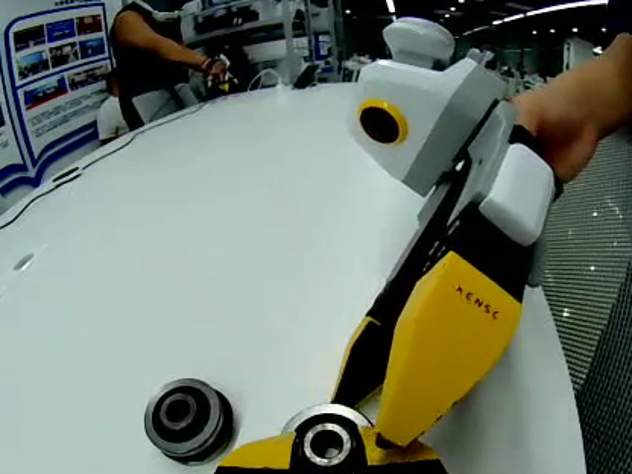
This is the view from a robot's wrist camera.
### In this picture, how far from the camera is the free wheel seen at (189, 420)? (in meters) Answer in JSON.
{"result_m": 0.119}

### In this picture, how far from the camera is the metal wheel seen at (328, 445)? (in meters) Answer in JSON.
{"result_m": 0.112}

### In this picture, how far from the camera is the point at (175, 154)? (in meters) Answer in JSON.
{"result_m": 0.608}

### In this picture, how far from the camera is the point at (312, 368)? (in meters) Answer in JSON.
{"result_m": 0.164}

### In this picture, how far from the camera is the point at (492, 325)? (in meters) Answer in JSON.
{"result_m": 0.067}

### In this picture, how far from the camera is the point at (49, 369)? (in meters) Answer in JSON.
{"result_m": 0.167}

